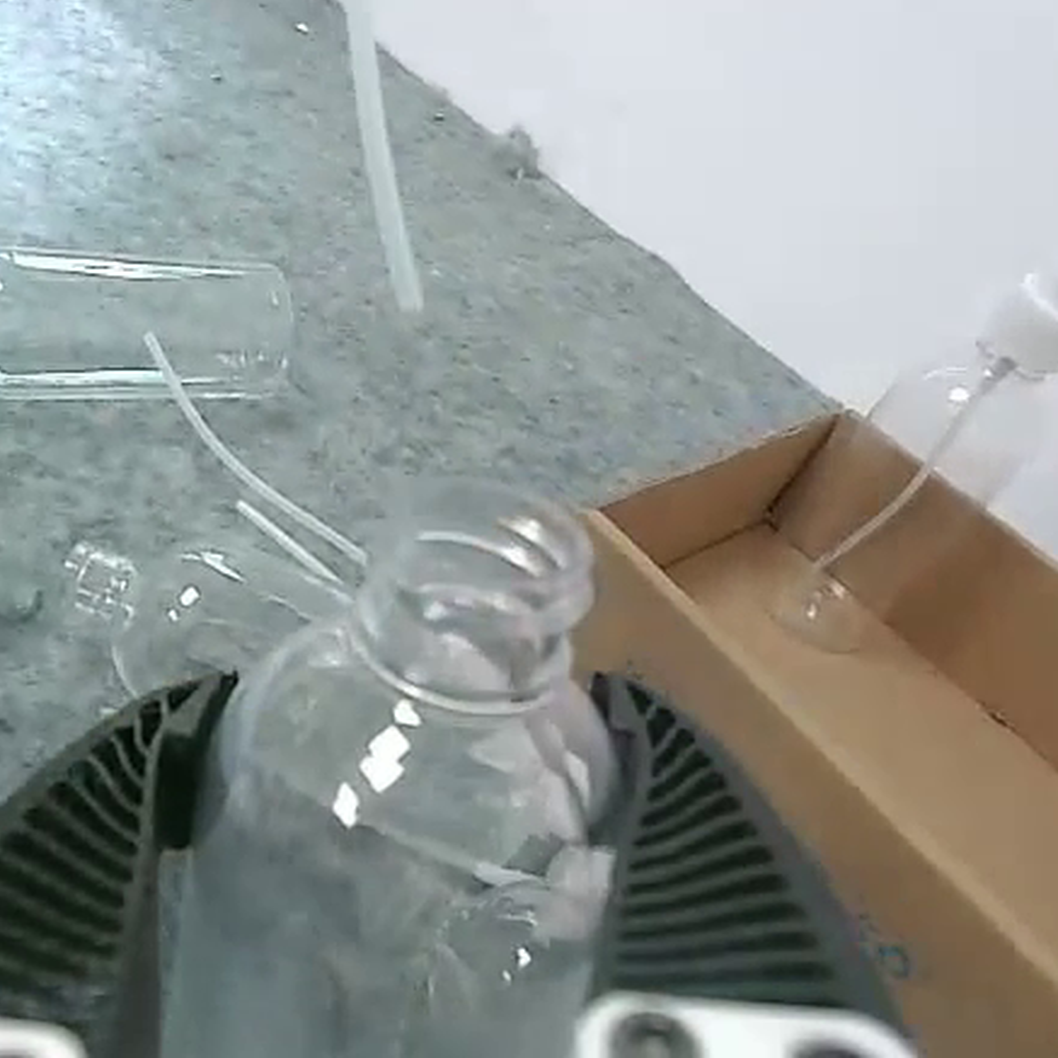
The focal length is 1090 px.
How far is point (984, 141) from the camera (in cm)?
42.7
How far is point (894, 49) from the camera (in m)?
0.443
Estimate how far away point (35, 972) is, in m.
0.080
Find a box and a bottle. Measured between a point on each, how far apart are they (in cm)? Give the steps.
Box: pixel (950, 761), depth ≈ 32.7 cm
Bottle: pixel (395, 875), depth ≈ 10.6 cm
Difference across the image ≈ 17.5 cm
Depth difference = 32.7 - 10.6 = 22.1 cm
Distance = √(difference across the image² + depth difference²) = √(17.5² + 22.1²) = 28.2 cm
